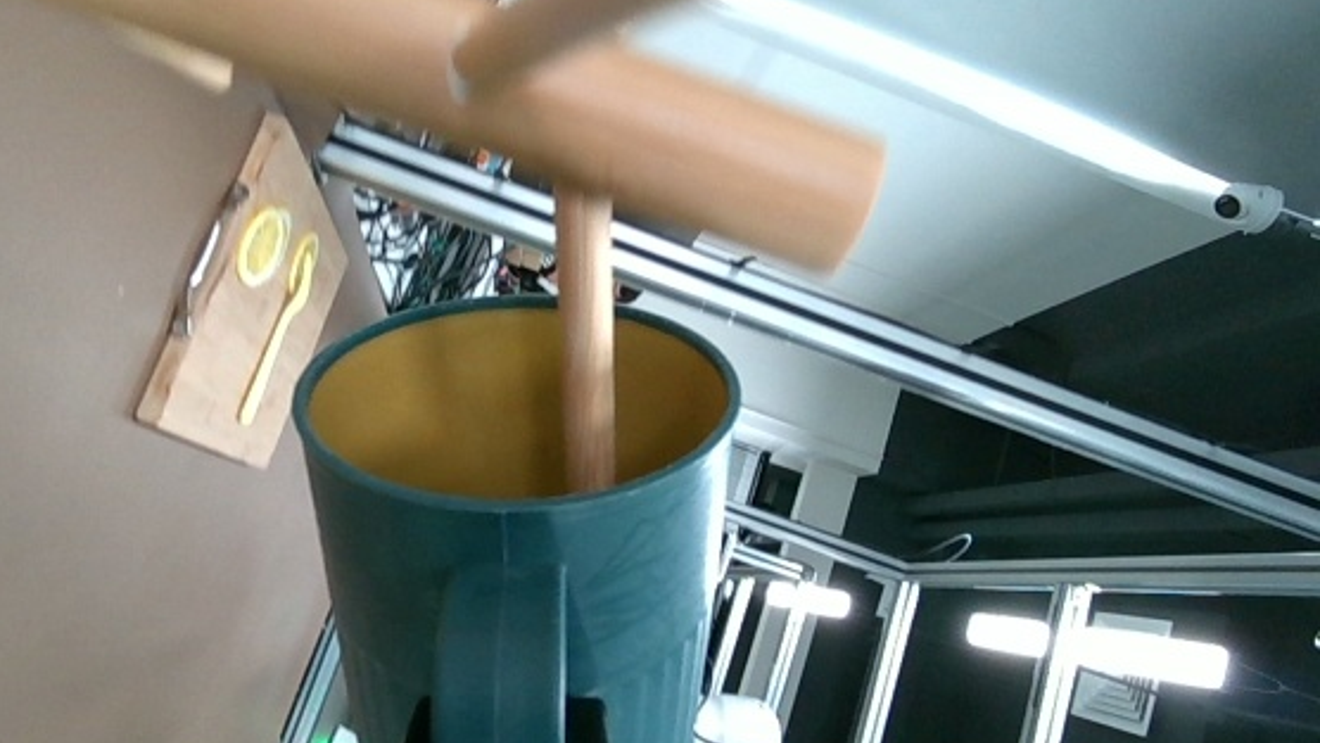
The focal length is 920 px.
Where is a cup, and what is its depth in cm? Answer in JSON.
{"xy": [499, 594], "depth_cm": 13.1}
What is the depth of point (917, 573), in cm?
184.5
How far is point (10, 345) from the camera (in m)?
0.45
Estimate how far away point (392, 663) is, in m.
0.15
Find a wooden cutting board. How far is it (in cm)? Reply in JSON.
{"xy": [205, 369], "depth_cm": 67.5}
